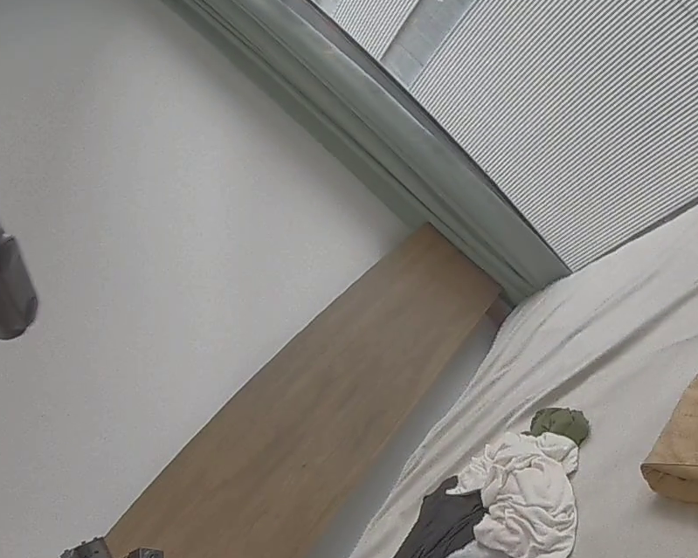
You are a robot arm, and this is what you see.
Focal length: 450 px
Operator: distance camera the point at column 404, row 269
Robot: around 1.57 metres
Operator: What's the z-distance of the point at column 559, row 24 from the camera?
Robot: around 1.21 metres
Operator: How much distance separates the camera from the point at column 418, row 437?
Robot: around 1.28 metres
Operator: distance from the point at column 418, row 437 to the point at column 404, row 269?
Robot: around 0.58 metres
